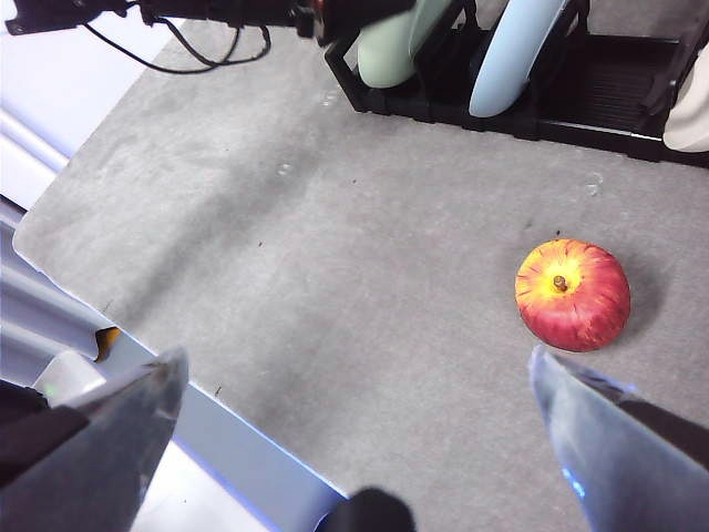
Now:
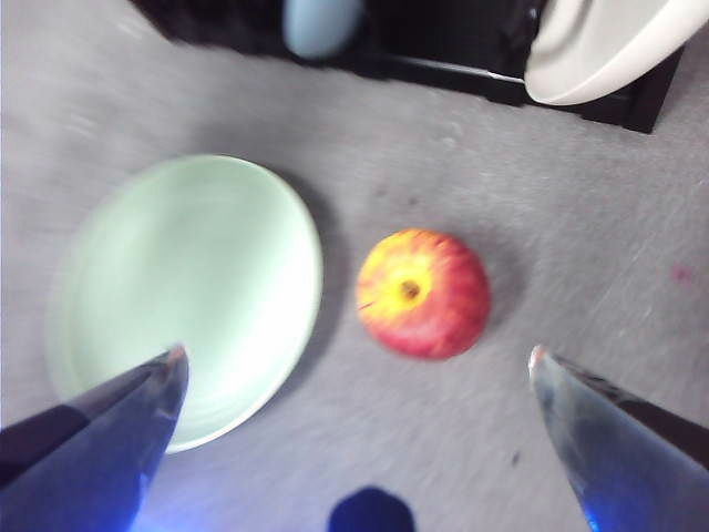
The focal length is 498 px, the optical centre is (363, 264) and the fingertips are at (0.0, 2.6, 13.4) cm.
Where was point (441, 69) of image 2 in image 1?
[589, 129]
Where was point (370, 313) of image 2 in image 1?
[526, 298]
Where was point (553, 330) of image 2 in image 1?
[686, 340]
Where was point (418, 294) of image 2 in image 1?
[568, 286]
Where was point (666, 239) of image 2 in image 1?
out of view
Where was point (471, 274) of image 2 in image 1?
[616, 272]
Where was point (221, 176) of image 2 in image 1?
[394, 207]
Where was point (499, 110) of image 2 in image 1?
[637, 164]
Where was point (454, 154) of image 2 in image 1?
[596, 197]
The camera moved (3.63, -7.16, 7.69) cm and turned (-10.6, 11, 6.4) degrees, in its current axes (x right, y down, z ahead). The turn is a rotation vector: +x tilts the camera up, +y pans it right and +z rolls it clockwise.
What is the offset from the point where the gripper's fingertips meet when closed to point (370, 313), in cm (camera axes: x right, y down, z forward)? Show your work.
Match in image 1: (526, 298)
Lens distortion: small
Without the rotation = (526, 298) rotated by (10.6, -11, -6.4) degrees = (424, 193)
Shift in y = 193 - 313 = -120 px
Pixels from centre = 193 - 264 = -71 px
Depth = (focal length × move down - pixels from centre × move ahead) / shift = (498 × (-7.16) - (-71) × 7.69) / (-120) = (-3565.68 - (-545.99)) / (-120) = -3019.69 / (-120) = 25.2 cm
Right of the camera = (x - centre x) × depth / focal length = (370 - 363) × 25.2 / 498 = 0.4 cm
Down from the camera = (y - centre y) × depth / focal length = (313 - 264) × 25.2 / 498 = 2.5 cm
From the fingertips = (right, down, depth) - fingertips = (0.4, 2.5, 25.2) - (0.0, 2.6, 13.4) = (0.4, -0.1, 11.8) cm
Between the fingers? no
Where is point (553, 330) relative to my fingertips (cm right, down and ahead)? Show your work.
Match in image 1: (686, 340)
Lens distortion: small
Without the rotation = (686, 340) rotated by (10.6, -11, -6.4) degrees = (564, 217)
Shift in y = 217 - 330 = -113 px
Pixels from centre = 217 - 264 = -47 px
Depth = (focal length × move down - pixels from centre × move ahead) / shift = (498 × (-7.16) - (-47) × 7.69) / (-113) = (-3565.68 - (-361.43)) / (-113) = -3204.25 / (-113) = 28.4 cm
Right of the camera = (x - centre x) × depth / focal length = (553 - 363) × 28.4 / 498 = 10.8 cm
Down from the camera = (y - centre y) × depth / focal length = (330 - 264) × 28.4 / 498 = 3.8 cm
From the fingertips = (right, down, depth) - fingertips = (10.8, 3.8, 28.4) - (0.0, 2.6, 13.4) = (10.8, 1.2, 15.0) cm
Between the fingers? no
